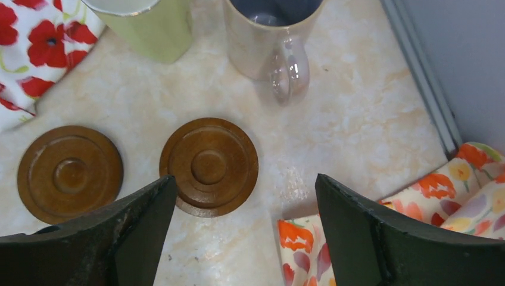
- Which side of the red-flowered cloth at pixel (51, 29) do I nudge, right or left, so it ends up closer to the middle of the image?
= left
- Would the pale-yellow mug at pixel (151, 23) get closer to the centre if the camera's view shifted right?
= no
